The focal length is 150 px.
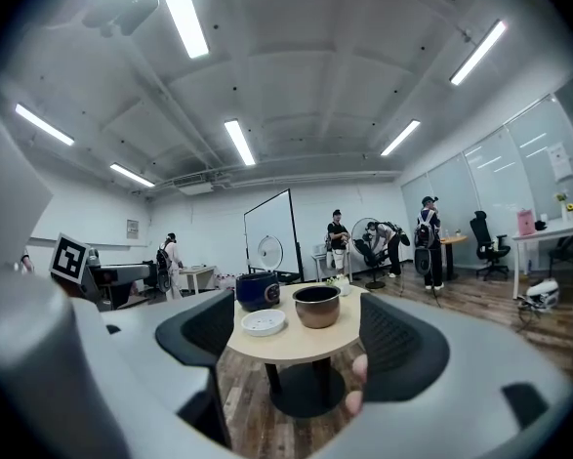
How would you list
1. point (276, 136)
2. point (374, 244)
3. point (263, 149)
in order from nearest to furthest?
point (374, 244) → point (276, 136) → point (263, 149)

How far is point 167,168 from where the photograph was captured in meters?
3.26

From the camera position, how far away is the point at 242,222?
389.8 centimetres

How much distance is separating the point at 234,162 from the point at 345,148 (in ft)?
10.59

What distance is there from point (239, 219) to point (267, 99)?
2.90 meters

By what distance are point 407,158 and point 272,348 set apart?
16.371 ft

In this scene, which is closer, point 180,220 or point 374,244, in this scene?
point 374,244

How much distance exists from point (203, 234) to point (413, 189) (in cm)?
600.6

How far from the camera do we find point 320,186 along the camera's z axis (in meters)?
3.98

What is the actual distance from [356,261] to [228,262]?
3.42 meters

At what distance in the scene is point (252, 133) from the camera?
2932 mm

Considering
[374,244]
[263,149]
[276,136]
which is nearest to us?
[374,244]

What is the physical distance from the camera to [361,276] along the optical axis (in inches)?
134.00

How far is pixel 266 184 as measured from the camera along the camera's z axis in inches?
158.83

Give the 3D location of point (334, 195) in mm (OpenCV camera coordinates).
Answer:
(1343, -945, 3937)

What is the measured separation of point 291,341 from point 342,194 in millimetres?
4027

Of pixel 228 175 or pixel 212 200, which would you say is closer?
pixel 228 175

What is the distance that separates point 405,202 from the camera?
11.831 ft

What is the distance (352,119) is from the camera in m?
2.73

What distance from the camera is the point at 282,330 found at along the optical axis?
0.60 metres

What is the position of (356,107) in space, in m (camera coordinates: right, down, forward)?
(1.479, -2.602, 2.369)

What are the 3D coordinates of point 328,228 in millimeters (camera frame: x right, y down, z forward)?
(899, -28, 3071)

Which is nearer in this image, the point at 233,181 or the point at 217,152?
the point at 217,152
